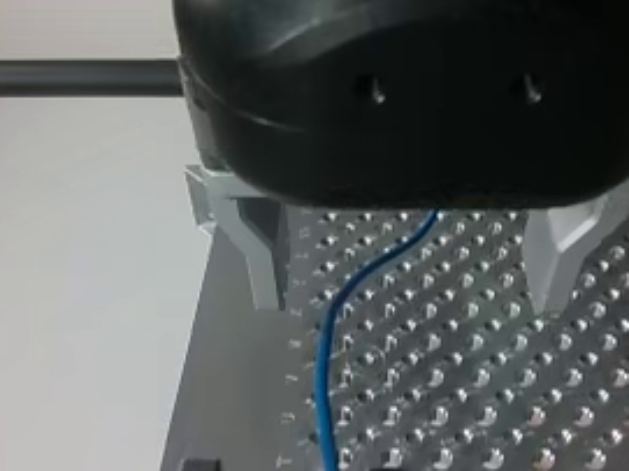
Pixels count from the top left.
Is it the case that point <302, 381> is closer to the camera than point <360, 230>? Write 1 for yes and 0 for no.
1
What's the spatial distance between point <360, 230> and point <12, 237> in meters? A rough figure will do.
0.20 m
How far from point <488, 395> is point <15, 421> in meters? A rough figure will do.
0.21 m
Is it more than 0.8 m from the camera to point <599, 270>? Write 1 for yes and 0 for no.
0
